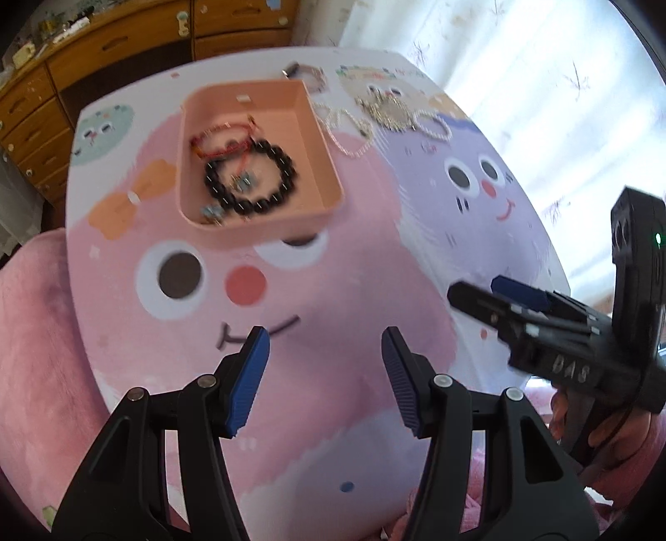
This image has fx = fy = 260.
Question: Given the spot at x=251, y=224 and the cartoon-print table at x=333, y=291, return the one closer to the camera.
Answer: The spot at x=251, y=224

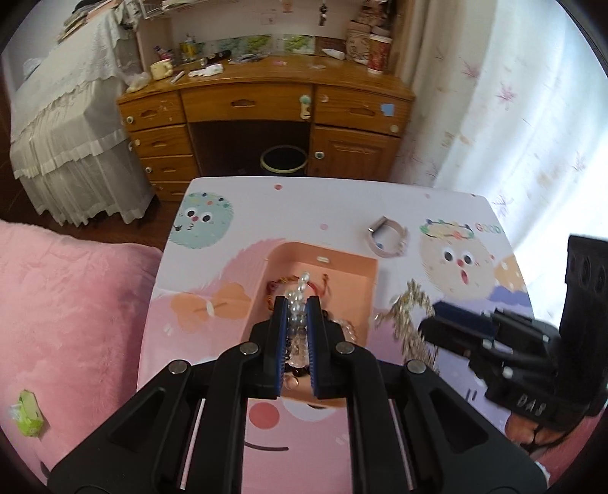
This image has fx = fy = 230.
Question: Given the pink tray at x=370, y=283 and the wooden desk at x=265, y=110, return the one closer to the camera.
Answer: The pink tray

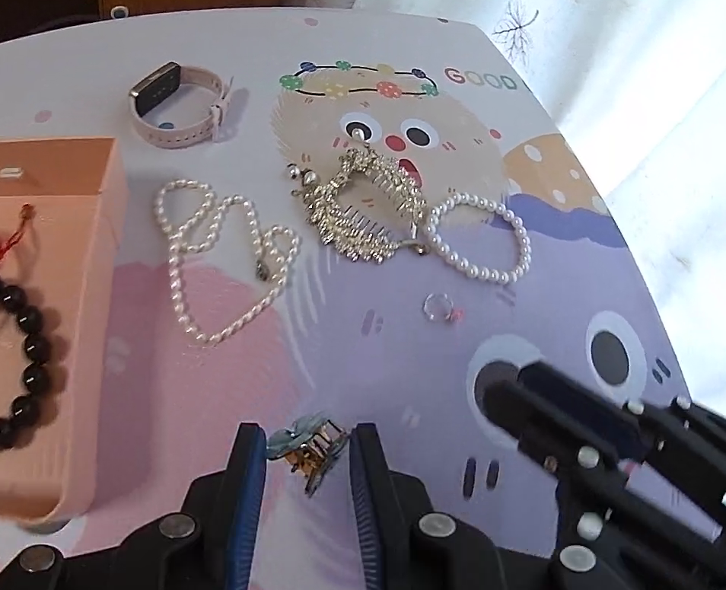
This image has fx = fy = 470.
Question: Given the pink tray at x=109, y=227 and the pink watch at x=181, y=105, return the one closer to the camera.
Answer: The pink tray

